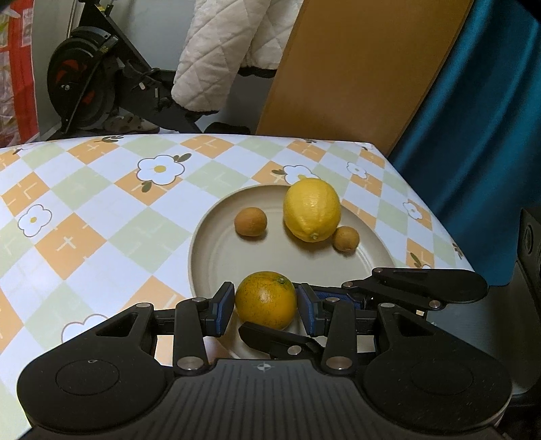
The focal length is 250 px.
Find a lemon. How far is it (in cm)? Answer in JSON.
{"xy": [312, 210], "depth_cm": 21.5}
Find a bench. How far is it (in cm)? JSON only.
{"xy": [101, 203], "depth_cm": 21.3}
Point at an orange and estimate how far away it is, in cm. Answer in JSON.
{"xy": [265, 305], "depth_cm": 14.5}
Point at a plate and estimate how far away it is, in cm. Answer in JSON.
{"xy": [203, 244], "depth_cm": 19.8}
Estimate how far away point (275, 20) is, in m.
0.485
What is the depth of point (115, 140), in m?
0.279
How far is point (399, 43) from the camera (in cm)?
34.2
